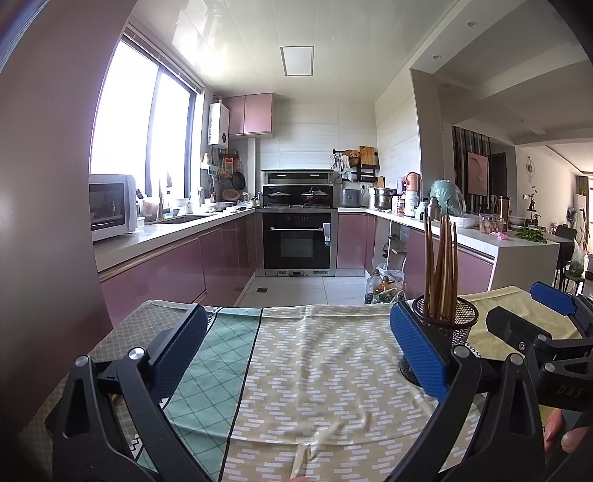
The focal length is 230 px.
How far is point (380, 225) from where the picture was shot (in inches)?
82.33

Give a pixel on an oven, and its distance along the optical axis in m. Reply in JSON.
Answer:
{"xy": [300, 241], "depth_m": 2.564}

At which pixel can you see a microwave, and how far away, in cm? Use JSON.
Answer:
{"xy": [109, 208], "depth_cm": 65.3}

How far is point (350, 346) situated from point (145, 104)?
207.4cm

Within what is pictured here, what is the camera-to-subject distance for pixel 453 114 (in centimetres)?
253.9

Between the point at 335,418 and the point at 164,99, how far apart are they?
2.42m

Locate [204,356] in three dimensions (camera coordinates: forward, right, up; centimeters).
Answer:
(27.9, -13.6, -16.8)

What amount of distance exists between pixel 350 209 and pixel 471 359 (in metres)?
2.50

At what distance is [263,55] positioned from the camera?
161.8 centimetres

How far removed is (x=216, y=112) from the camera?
2.25 meters

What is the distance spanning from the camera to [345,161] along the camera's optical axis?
283.6cm

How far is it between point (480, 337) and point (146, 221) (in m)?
1.70

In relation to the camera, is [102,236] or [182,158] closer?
[102,236]

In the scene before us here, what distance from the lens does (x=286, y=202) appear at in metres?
2.67

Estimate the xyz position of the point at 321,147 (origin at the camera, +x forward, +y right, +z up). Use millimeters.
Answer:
(2880, 312, 1239)

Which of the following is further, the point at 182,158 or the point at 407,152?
the point at 182,158

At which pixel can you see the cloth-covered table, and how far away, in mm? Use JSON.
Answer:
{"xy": [315, 389], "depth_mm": 231}

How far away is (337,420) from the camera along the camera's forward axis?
0.597ft

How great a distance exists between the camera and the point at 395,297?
138.6 cm

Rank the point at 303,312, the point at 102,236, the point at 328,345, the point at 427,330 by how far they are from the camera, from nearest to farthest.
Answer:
the point at 427,330 → the point at 328,345 → the point at 303,312 → the point at 102,236
